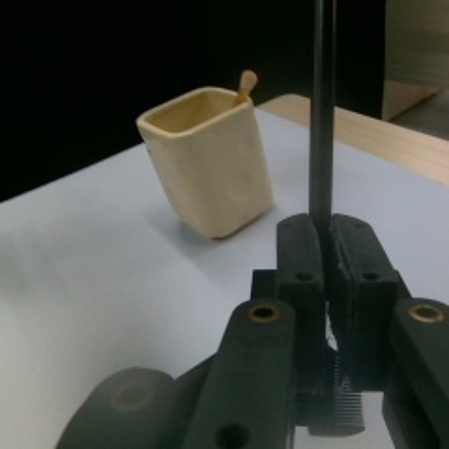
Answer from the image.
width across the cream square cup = 3.9 in.
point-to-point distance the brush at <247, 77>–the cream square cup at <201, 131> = 2.3 in.
